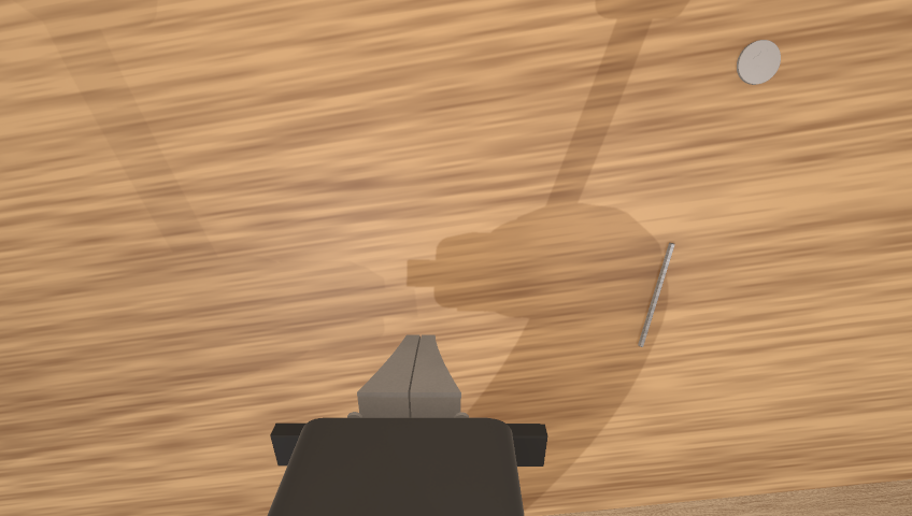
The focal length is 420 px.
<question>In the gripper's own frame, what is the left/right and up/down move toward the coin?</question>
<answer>Roughly 16.2 cm right and 11.6 cm up.</answer>
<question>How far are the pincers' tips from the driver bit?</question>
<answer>About 13.8 cm.</answer>
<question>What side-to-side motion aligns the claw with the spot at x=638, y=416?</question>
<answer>It comes to 12.8 cm right.</answer>
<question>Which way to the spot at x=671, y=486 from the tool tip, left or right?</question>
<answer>I'm going with right.</answer>
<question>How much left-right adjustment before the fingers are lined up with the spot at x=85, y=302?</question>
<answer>Probably 20.3 cm left.</answer>
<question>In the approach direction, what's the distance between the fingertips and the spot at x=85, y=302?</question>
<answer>The spot at x=85, y=302: 6.1 cm.</answer>
